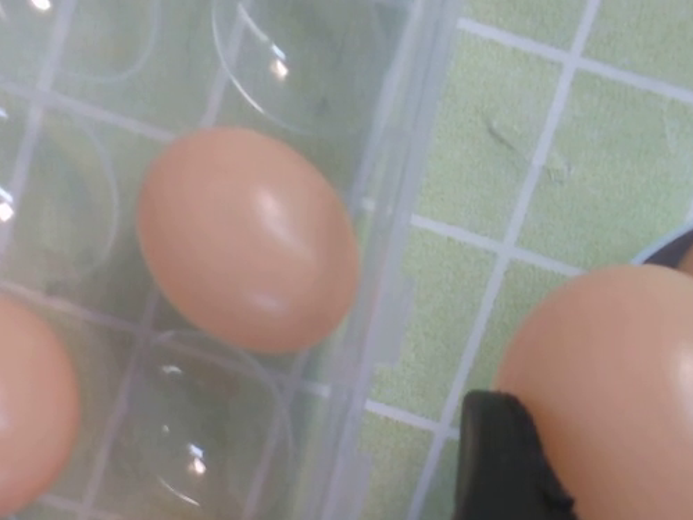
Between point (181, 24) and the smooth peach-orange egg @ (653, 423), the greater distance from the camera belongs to point (181, 24).
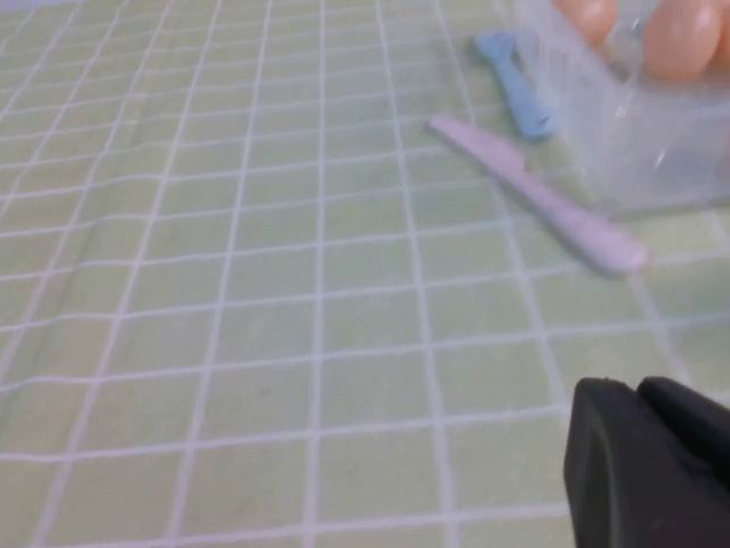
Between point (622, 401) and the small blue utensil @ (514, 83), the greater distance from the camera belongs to the small blue utensil @ (514, 83).
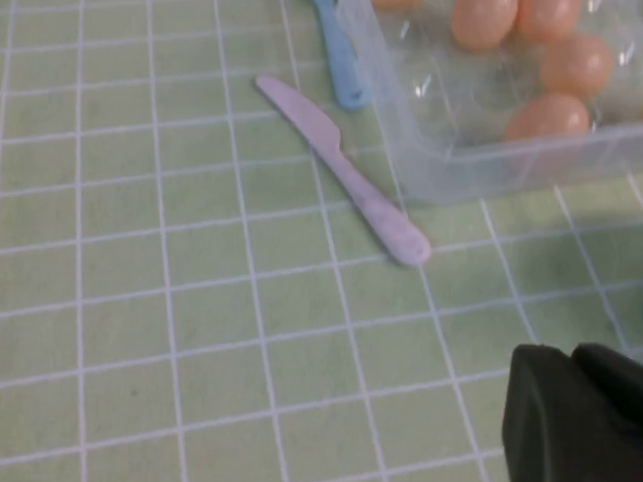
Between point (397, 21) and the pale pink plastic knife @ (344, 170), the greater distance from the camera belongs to point (397, 21).
